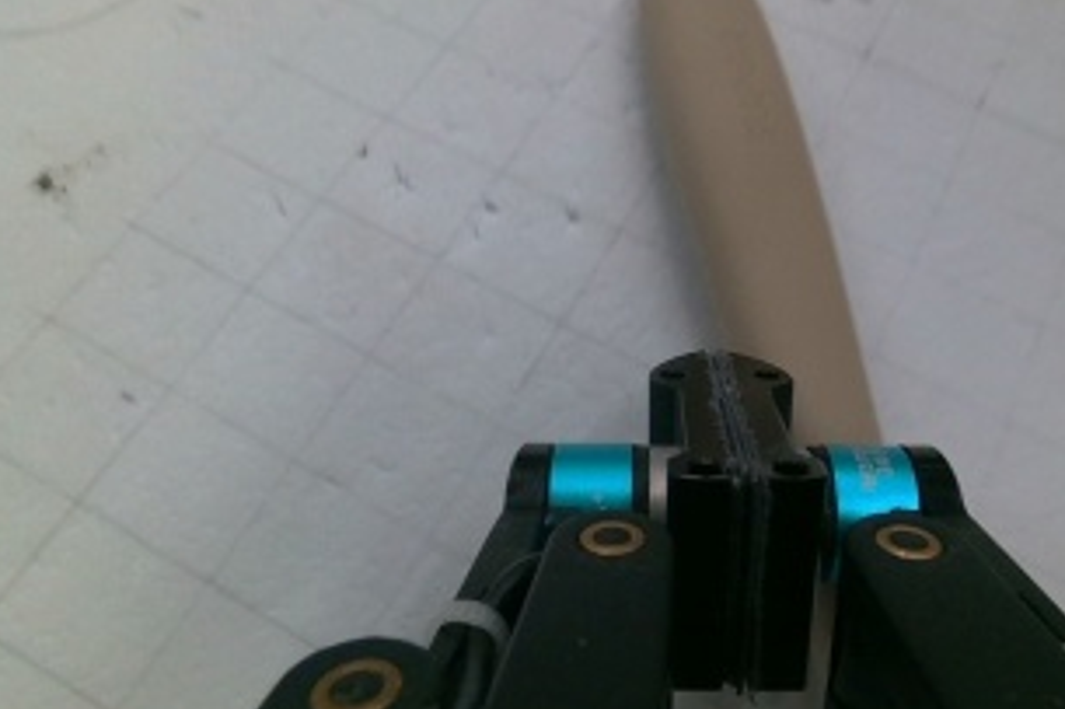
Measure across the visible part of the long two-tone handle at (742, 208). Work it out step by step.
Actual span ≈ 2.2 cm
Edges: (693, 223), (814, 188)
Span in the image = sqrt((814 - 693)^2 + (223 - 188)^2) = 126 px
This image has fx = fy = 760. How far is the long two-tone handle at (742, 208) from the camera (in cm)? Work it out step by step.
Depth = focal length * actual span / span in the image = 760 * 2.2 / 126 = 13.3 cm
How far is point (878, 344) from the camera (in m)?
0.126
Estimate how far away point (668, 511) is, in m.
0.074
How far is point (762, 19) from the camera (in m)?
0.146
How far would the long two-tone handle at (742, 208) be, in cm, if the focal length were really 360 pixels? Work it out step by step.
Depth = focal length * actual span / span in the image = 360 * 2.2 / 126 = 6.3 cm
